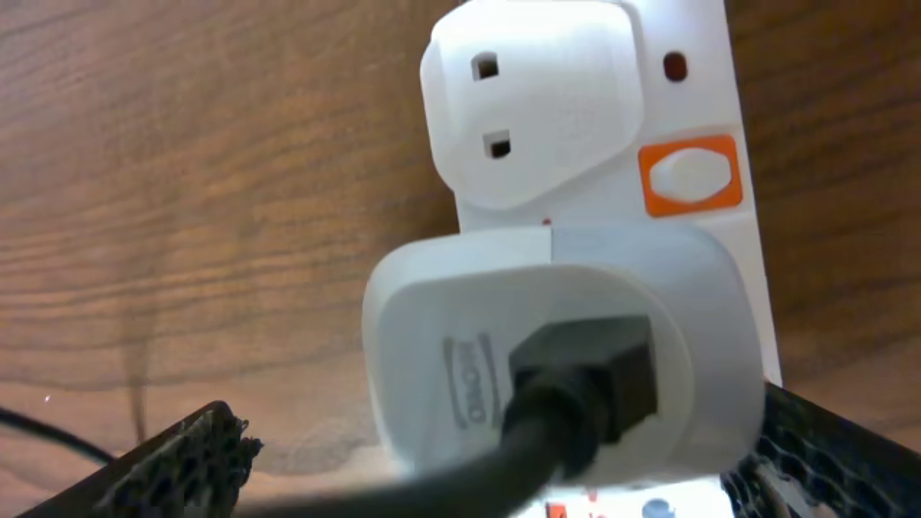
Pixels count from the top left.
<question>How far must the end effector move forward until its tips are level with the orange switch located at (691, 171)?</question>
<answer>Around 1.0 inches to go.</answer>
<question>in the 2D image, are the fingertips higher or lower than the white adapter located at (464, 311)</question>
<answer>The fingertips are lower in the 2D image.</answer>
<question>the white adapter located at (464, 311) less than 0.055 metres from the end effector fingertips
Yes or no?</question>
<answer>yes</answer>
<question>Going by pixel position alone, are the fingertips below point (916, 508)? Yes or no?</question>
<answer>No.</answer>
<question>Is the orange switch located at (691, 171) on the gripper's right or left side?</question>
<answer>Right, that's it.</answer>
